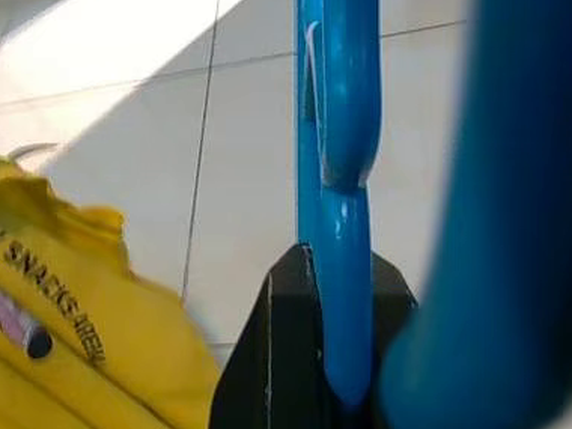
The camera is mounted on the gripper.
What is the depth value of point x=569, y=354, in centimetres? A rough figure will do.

Its depth is about 6 cm.

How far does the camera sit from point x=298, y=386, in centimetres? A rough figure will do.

That's 7 cm.

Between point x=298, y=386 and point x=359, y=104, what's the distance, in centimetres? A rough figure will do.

Close to 3 cm.

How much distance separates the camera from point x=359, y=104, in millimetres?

It's roughly 64 mm from the lens.

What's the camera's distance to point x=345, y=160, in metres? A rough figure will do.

Roughly 0.06 m.

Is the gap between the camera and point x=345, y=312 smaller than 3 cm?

No

